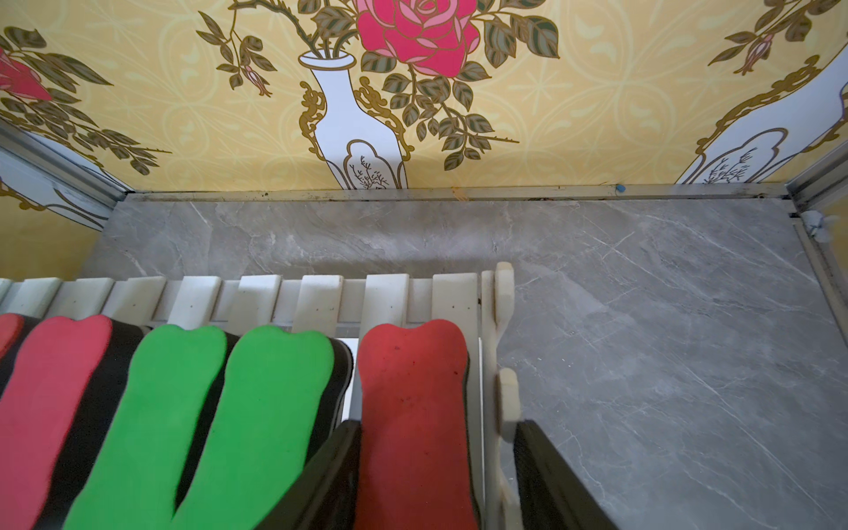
the red eraser seen at (412, 414) depth from viewpoint: 3 inches
